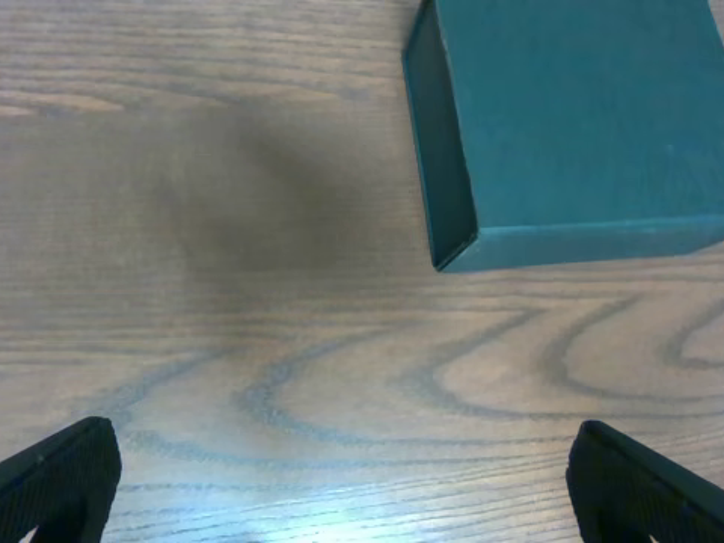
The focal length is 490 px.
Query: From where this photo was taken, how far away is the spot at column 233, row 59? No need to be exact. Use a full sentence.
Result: The distance from the camera to the spot at column 233, row 59 comes out to 37 cm.
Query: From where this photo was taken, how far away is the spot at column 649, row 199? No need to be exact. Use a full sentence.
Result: The distance from the camera to the spot at column 649, row 199 comes out to 29 cm.
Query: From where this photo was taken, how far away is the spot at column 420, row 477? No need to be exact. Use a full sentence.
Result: The distance from the camera to the spot at column 420, row 477 comes out to 31 cm.
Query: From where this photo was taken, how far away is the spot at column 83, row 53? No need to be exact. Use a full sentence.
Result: The distance from the camera to the spot at column 83, row 53 comes out to 35 cm.
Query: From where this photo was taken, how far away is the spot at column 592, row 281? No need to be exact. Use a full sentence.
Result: The distance from the camera to the spot at column 592, row 281 comes out to 37 cm.
